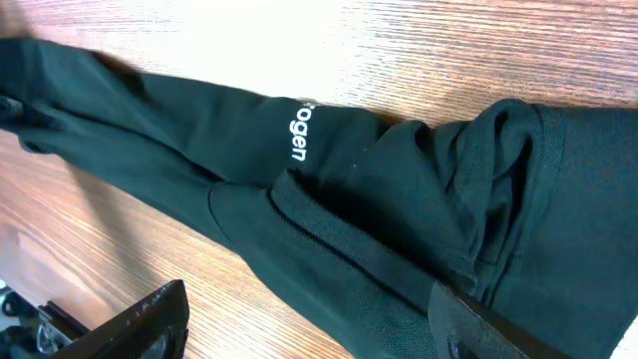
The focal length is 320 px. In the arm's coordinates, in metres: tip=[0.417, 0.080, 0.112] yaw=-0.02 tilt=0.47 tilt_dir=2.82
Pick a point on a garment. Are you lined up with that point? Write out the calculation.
Garment: pixel (364, 209)
Spot straight below the gripper: (383, 209)
Offset right in the image ≈ -0.011 m
Offset up in the image ≈ -0.002 m
Image right, in the arm's axes = (cos(yaw), sin(yaw)) = (cos(-0.02), sin(-0.02)) = (1.000, -0.020)
Image up, in the arm's axes = (-sin(yaw), cos(yaw)) = (0.020, 1.000)
Move = offset right × image right + offset up × image up = -0.011 × (1.000, -0.020) + (-0.002) × (0.020, 1.000) = (-0.011, -0.002) m
Target = tip + move = (0.417, 0.080) + (-0.011, -0.002) = (0.406, 0.078) m
Length of the move = √((-0.011)² + (-0.002)²) = 0.011 m
Lined up (within 0.02 m)? 0.011 < 0.02, so yes
